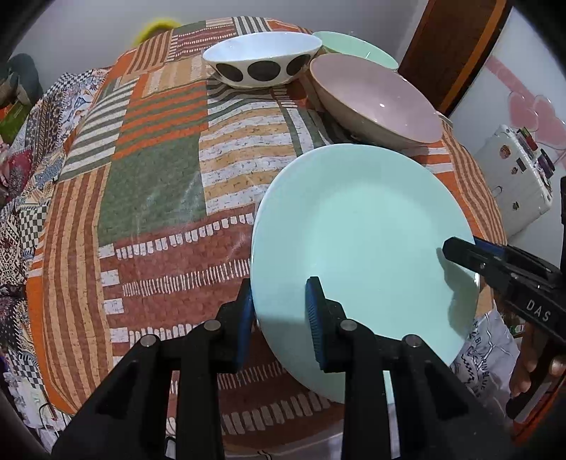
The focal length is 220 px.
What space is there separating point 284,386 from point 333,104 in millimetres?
219

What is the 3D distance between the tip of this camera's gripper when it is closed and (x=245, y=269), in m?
0.032

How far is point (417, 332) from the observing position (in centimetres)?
11.9

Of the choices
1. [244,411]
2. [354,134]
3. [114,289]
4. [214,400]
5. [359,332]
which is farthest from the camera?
[354,134]

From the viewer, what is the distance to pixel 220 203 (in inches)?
6.41

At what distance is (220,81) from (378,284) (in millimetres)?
264

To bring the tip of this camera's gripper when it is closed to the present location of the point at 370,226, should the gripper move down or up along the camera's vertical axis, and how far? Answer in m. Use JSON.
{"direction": "up", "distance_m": 0.036}

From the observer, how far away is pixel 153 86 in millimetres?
225

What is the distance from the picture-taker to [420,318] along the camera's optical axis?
124mm

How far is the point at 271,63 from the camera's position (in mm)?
167

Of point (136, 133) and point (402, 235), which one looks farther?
point (136, 133)

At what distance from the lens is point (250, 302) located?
0.099 metres

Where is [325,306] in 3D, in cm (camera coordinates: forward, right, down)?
(9.0, 1.8, 3.4)

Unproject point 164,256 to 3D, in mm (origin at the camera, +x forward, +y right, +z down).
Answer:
(148, -92, 21)

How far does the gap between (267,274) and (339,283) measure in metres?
0.047

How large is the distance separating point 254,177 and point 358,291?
11.5 centimetres

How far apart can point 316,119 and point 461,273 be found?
200mm

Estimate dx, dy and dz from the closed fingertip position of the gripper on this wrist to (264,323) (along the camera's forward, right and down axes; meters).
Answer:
(-0.030, -0.009, 0.012)

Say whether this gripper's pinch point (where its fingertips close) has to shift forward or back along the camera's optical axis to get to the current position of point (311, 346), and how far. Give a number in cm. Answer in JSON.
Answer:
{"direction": "back", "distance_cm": 2.9}

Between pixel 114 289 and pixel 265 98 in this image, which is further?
pixel 265 98

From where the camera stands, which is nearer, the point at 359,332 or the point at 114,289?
the point at 359,332

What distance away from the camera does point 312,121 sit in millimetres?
199

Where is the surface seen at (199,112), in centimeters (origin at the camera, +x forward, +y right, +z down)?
(20.5, -9.4, -12.9)

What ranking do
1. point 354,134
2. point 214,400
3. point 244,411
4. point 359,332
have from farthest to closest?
point 354,134
point 244,411
point 359,332
point 214,400

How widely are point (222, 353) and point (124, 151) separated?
0.229 metres

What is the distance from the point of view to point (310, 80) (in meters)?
0.232

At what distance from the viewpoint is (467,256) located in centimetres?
11.7
